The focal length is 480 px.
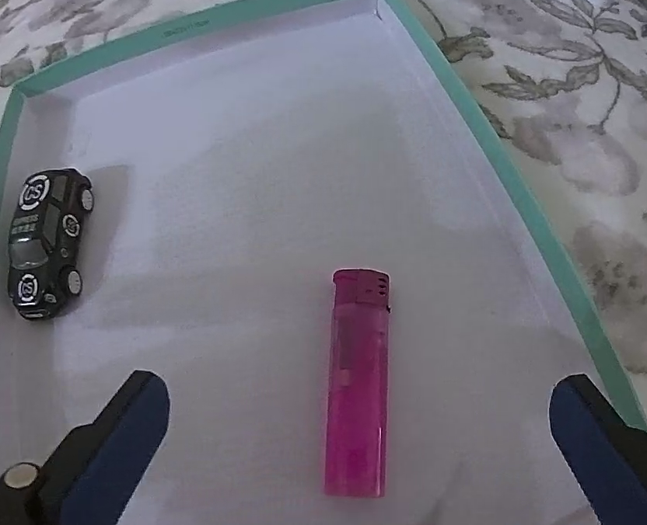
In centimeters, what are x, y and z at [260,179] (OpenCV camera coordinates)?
(-2.9, -3.7, 21.2)

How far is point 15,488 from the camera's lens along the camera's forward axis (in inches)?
2.51

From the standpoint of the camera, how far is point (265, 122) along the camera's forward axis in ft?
0.75

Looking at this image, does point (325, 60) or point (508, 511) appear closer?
point (508, 511)

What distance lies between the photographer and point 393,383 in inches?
6.49

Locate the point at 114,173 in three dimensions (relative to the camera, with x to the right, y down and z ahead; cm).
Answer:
(-10.7, -4.4, 22.4)

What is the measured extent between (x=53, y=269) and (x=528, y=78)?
0.26 meters

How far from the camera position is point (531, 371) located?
0.16 metres

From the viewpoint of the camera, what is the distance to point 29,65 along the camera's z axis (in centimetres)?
28.2

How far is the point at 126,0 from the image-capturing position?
31.2cm

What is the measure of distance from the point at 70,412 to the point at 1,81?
0.889 feet

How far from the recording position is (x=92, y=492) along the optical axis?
2.89 inches

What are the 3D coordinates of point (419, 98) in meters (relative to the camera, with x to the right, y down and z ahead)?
(0.048, -0.082, 0.226)

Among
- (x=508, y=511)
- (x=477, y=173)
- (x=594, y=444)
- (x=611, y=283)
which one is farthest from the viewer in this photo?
(x=477, y=173)

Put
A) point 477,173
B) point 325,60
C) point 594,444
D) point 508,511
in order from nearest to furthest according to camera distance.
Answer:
point 594,444 → point 508,511 → point 477,173 → point 325,60

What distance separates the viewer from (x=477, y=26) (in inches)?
10.11

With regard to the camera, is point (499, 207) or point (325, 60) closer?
point (499, 207)

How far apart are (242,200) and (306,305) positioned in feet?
0.19

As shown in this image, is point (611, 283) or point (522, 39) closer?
point (611, 283)

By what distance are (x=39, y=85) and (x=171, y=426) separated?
0.709ft

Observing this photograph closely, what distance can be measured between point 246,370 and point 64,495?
10.8cm

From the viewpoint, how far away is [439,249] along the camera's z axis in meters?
0.19

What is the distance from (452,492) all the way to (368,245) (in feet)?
0.33
